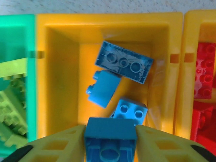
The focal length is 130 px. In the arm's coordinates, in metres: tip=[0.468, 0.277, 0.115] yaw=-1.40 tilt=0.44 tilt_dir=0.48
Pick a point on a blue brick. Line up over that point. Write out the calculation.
Blue brick: at (109, 143)
Where the gripper would land: (110, 131)
Offset right in the image: about 0.002 m
Offset up in the image: about -0.001 m
Image right, in the arm's axes = (cos(yaw), sin(yaw)) = (cos(-1.40), sin(-1.40)) = (0.170, -0.985)
Image up, in the arm's axes = (-sin(yaw), cos(yaw)) = (0.985, 0.170)
Move = offset right * image right + offset up * image up = 0.002 * (0.170, -0.985) + (-0.001) * (0.985, 0.170) = (-0.001, -0.002) m
New position = tip + move = (0.468, 0.277) + (-0.001, -0.002) = (0.467, 0.275) m
Length of the move = sqrt((-0.001)^2 + (-0.002)^2) = 0.002 m
Lined up before moving (within 0.02 m)? 0.002 < 0.02, so yes
